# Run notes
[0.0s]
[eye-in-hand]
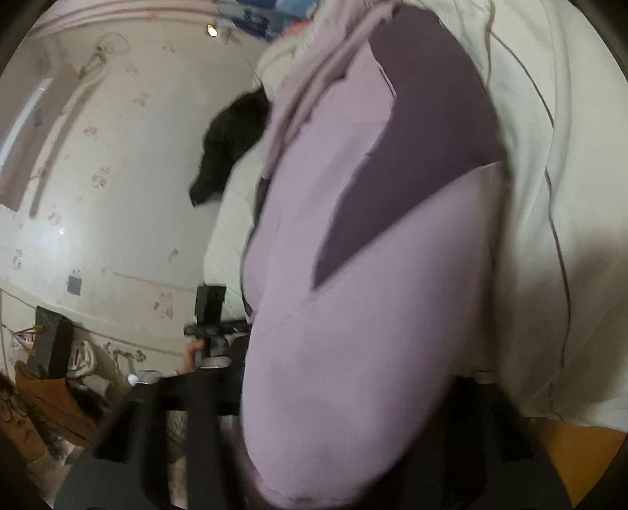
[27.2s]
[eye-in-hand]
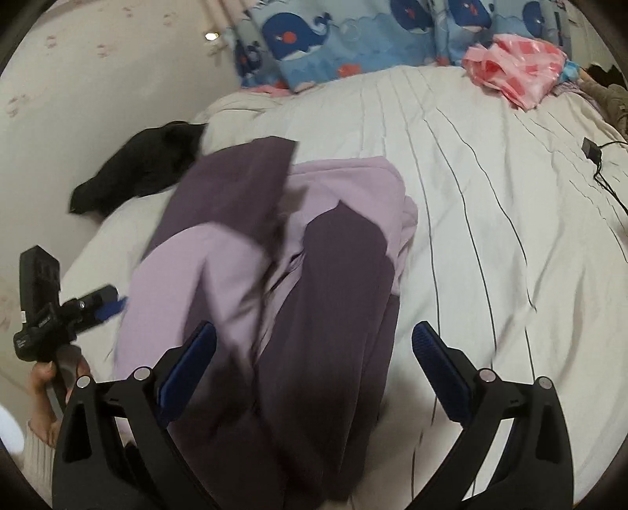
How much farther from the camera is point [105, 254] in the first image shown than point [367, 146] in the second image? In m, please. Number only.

0.411

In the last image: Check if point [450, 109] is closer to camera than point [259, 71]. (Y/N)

Y.

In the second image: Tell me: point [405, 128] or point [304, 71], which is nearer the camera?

point [405, 128]

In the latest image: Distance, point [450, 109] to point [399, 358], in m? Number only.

0.556

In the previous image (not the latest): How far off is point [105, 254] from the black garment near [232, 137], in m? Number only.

0.870

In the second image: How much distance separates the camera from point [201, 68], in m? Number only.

0.894

